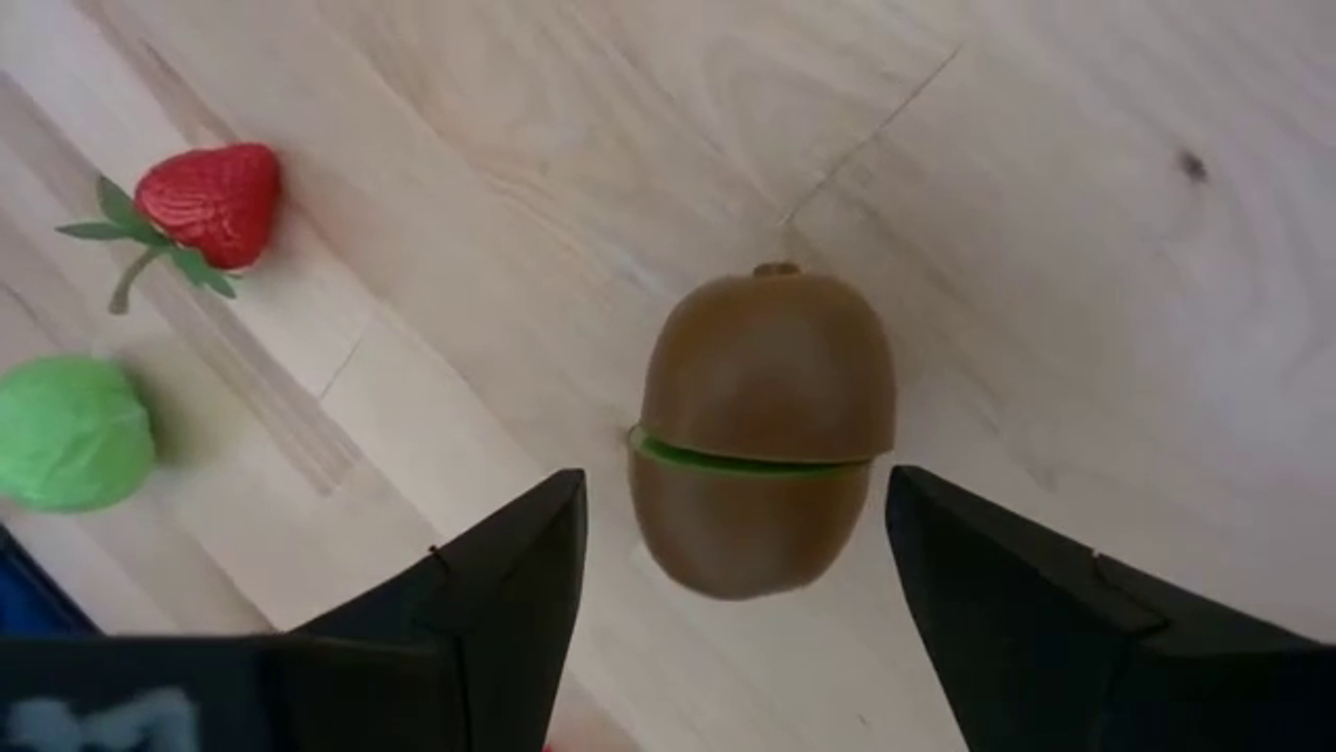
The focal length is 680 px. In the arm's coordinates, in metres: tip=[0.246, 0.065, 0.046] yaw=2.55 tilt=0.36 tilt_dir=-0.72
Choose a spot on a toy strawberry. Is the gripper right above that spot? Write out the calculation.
Toy strawberry: at (197, 216)
Where the gripper would land: (749, 471)
Gap right in the image ~ -0.147 m
Gap up in the image ~ 0.038 m
Image right, in the arm's axes = (cos(yaw), sin(yaw)) = (cos(2.55), sin(2.55)) = (-0.830, 0.558)
Image up, in the arm's axes = (-sin(yaw), cos(yaw)) = (-0.558, -0.830)
Move = gap right * image right + gap up * image up = -0.147 * (-0.830, 0.558) + 0.038 * (-0.558, -0.830) = (0.101, -0.114) m
New position = tip + move = (0.246, 0.065) + (0.101, -0.114) = (0.347, -0.049) m
Length of the move = sqrt(0.101**2 + (-0.114)**2) = 0.152 m
Lined up (within 0.02 m)? 0.152 >= 0.02, so no
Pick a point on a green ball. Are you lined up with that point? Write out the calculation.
Green ball: at (76, 437)
Where the gripper would land: (749, 471)
Gap right in the image ~ -0.210 m
Gap up in the image ~ -0.028 m, after correcting for the viewing angle (in raw pixels, the point is above the landing spot)
Image right, in the arm's axes = (cos(yaw), sin(yaw)) = (cos(2.55), sin(2.55)) = (-0.830, 0.558)
Image up, in the arm's axes = (-sin(yaw), cos(yaw)) = (-0.558, -0.830)
Move = gap right * image right + gap up * image up = -0.210 * (-0.830, 0.558) + (-0.028) * (-0.558, -0.830) = (0.190, -0.094) m
New position = tip + move = (0.246, 0.065) + (0.190, -0.094) = (0.436, -0.029) m
Length of the move = sqrt(0.190**2 + (-0.094)**2) = 0.212 m
Lined up (within 0.02 m)? 0.212 >= 0.02, so no
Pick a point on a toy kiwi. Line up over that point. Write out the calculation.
Toy kiwi: at (762, 431)
Where the gripper would land: (749, 471)
Gap right in the image ~ 0.003 m
Gap up in the image ~ 0.007 m
Image right, in the arm's axes = (cos(yaw), sin(yaw)) = (cos(2.55), sin(2.55)) = (-0.830, 0.558)
Image up, in the arm's axes = (-sin(yaw), cos(yaw)) = (-0.558, -0.830)
Move = gap right * image right + gap up * image up = 0.003 * (-0.830, 0.558) + 0.007 * (-0.558, -0.830) = (-0.006, -0.004) m
New position = tip + move = (0.246, 0.065) + (-0.006, -0.004) = (0.240, 0.061) m
Length of the move = sqrt((-0.006)**2 + (-0.004)**2) = 0.007 m
Already lined up (within 0.02 m)? 0.007 < 0.02, so yes
